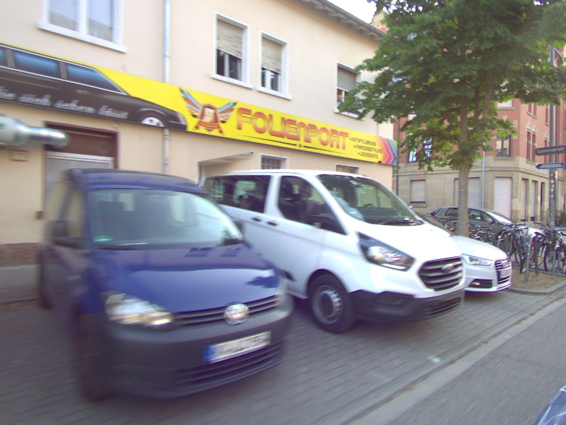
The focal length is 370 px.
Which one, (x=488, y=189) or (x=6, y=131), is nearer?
(x=6, y=131)

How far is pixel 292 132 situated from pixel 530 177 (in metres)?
26.5

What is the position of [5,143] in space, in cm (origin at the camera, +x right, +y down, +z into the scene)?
(-491, -117, 640)

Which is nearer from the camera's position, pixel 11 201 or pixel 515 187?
pixel 11 201

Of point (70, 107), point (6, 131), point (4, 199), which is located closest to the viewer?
point (6, 131)

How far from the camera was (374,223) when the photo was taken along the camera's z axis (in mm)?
4268

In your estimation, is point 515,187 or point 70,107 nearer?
point 70,107

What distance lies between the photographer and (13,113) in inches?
269

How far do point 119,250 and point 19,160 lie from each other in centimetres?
562

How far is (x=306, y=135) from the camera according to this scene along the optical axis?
1173 centimetres

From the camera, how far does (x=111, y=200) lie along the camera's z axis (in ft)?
16.6

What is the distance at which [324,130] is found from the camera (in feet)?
40.4

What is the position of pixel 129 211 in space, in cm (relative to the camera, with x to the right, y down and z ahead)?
(-217, -2, 516)

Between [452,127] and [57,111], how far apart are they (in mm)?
9423

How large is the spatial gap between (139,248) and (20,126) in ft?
17.3

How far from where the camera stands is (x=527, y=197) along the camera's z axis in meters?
29.2

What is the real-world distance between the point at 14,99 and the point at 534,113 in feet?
112

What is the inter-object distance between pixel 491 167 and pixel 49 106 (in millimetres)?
28860

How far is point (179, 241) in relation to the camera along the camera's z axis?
337 centimetres

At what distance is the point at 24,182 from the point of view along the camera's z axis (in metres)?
7.07

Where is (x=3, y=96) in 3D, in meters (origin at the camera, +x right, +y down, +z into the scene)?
(-5.11, -2.04, 6.60)

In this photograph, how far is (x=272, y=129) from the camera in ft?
35.4

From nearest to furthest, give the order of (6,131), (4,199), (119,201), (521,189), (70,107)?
(119,201), (6,131), (4,199), (70,107), (521,189)
